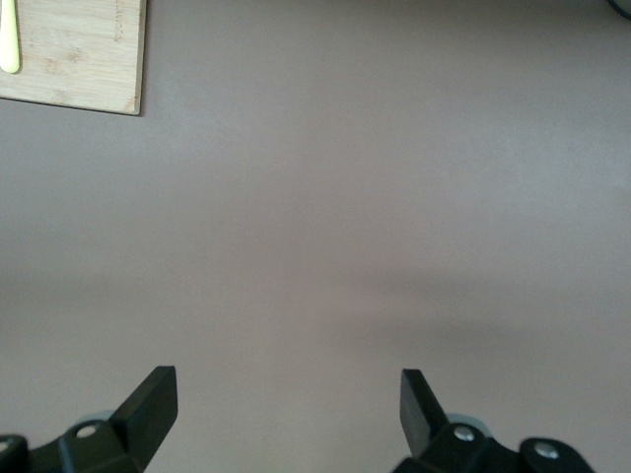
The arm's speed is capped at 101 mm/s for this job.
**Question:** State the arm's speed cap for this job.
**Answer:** The arm's speed is capped at 101 mm/s.

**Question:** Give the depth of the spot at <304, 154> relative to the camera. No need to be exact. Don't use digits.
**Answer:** Fifty-four centimetres.

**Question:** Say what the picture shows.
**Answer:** It shows a mostly empty grey surface seen from above, with two black gripper fingers at the bottom and part of a wooden board at the top left.

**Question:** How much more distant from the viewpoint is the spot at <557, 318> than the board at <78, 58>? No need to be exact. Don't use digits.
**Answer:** Nine centimetres.

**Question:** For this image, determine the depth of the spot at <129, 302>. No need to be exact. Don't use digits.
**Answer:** Fifty-seven centimetres.

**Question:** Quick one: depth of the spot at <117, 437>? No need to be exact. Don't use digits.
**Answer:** Eleven centimetres.

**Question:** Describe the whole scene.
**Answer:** A mostly bare, smooth grey surface fills the view, with two black gripper fingers reaching in from the bottom edge. A light wooden board sits in the top left corner with a pale yellow-green object on it, cut off by the left edge. A bit of something dark shows in the top right corner.

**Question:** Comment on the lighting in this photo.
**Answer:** The lighting is soft and somewhat dim, with faint, blurry shadows and reflections on the surface.

